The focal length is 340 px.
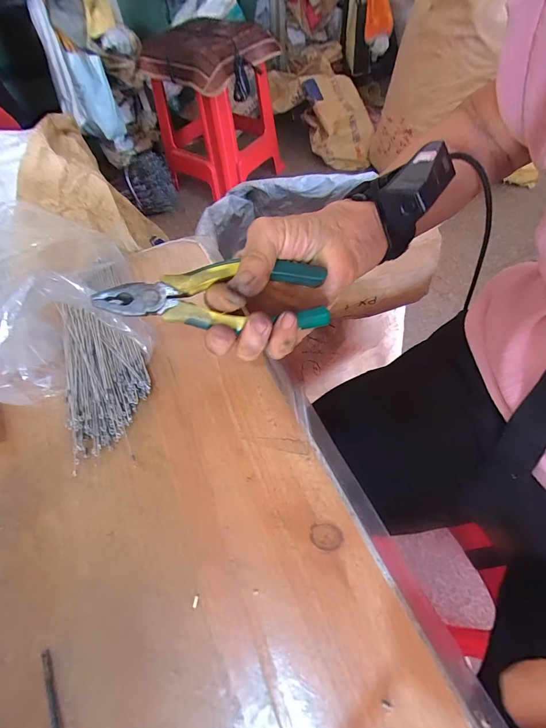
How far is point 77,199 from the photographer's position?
0.354 meters

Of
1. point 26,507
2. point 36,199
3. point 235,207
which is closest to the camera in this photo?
point 26,507

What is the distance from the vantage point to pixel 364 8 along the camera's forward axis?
1596 mm

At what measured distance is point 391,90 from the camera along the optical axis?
1231 millimetres

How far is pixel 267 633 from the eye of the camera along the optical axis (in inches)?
7.77

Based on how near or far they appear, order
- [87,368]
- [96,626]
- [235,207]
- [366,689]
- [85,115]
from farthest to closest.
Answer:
[85,115] → [235,207] → [87,368] → [96,626] → [366,689]

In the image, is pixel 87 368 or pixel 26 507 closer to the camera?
pixel 26 507

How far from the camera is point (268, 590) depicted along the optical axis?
207 mm

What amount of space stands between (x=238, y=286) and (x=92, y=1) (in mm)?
1833

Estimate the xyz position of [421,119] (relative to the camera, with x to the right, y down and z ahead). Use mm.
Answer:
(523, -859, 1181)

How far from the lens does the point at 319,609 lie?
20.2cm

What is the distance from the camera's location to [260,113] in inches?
71.99

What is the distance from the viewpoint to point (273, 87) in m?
1.828

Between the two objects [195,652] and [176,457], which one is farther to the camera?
[176,457]

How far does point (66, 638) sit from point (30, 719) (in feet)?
0.117

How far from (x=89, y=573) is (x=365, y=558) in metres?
0.178

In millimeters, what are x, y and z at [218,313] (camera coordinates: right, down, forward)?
(-37, -34, 227)

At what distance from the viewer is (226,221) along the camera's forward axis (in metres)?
0.605

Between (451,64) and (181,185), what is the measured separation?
1.135 m

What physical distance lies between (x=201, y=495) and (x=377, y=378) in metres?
0.260

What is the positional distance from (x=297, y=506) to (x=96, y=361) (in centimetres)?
20.6

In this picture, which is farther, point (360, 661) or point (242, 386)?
point (242, 386)

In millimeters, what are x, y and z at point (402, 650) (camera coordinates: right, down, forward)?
(73, 161, 189)
